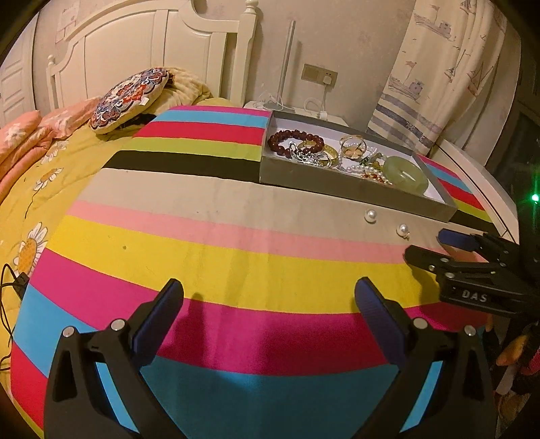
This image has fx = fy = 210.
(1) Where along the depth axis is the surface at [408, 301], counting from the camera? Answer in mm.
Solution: 142 mm
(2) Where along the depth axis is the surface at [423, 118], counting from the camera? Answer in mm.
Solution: 576 mm
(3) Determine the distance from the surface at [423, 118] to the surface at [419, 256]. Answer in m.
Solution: 0.775 m
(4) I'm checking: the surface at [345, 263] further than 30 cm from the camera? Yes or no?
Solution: no
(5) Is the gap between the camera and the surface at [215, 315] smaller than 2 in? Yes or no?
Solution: no
